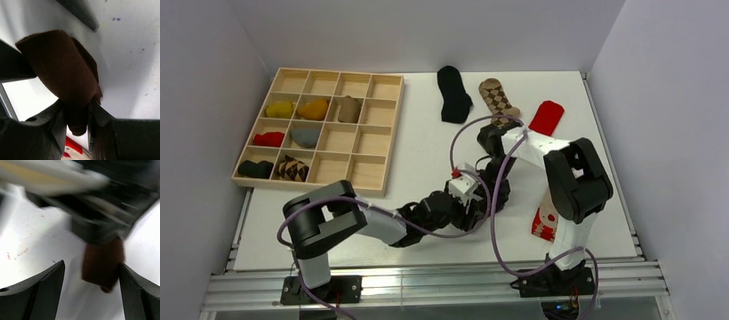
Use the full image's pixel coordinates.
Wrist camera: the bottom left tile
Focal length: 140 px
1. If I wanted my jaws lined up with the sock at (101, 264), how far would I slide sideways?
1.0 cm right
